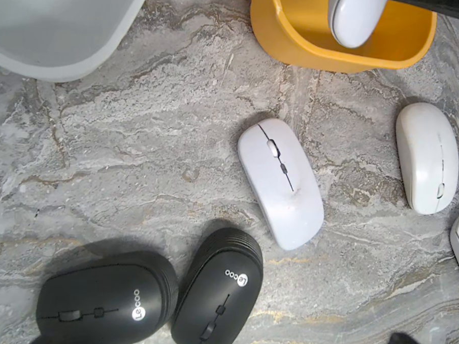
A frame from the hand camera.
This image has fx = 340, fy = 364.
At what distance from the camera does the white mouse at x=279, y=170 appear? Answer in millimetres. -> 288
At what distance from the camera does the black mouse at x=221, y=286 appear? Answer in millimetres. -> 261
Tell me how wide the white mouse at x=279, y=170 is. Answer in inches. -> 2.1
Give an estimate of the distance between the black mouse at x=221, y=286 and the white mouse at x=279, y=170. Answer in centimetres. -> 10.0
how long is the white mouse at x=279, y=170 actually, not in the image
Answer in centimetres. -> 10.7
